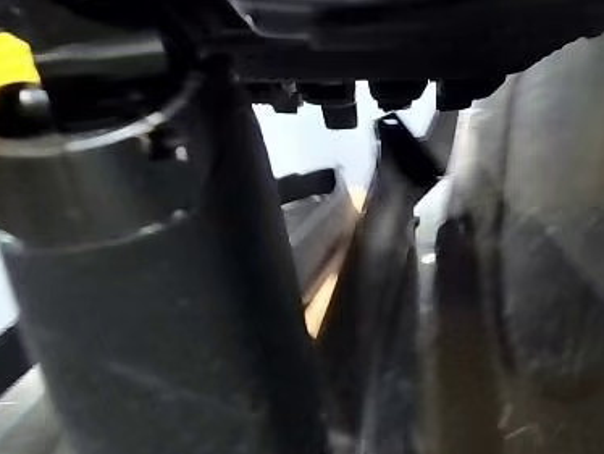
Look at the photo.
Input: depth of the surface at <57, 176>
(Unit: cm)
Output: 5.6 cm.
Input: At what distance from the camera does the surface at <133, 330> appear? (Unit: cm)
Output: 6.4 cm.
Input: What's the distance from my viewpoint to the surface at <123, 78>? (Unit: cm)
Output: 5.8 cm.
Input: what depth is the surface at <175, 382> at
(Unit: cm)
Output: 6.7 cm.
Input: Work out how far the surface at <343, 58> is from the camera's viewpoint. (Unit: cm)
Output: 7.0 cm.
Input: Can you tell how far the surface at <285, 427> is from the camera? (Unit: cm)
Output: 7.5 cm.
